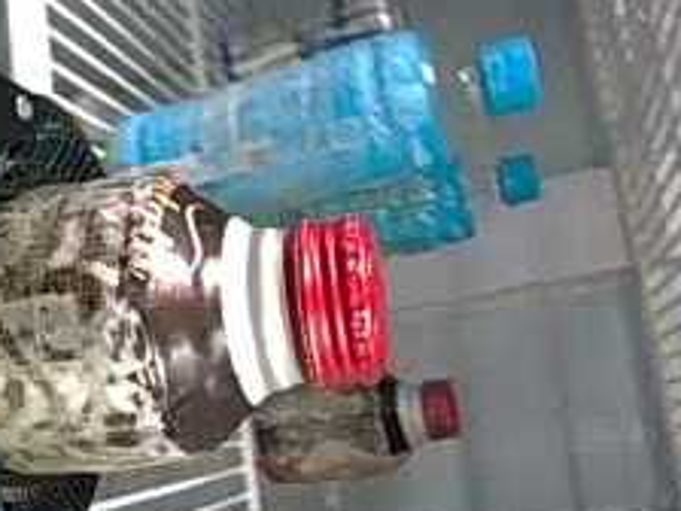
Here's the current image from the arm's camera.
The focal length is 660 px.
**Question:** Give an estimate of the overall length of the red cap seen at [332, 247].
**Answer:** 1.4 inches

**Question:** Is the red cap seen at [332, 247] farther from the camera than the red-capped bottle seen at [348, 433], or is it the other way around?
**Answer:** The red-capped bottle

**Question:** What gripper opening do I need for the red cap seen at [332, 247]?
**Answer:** 0.8 inches

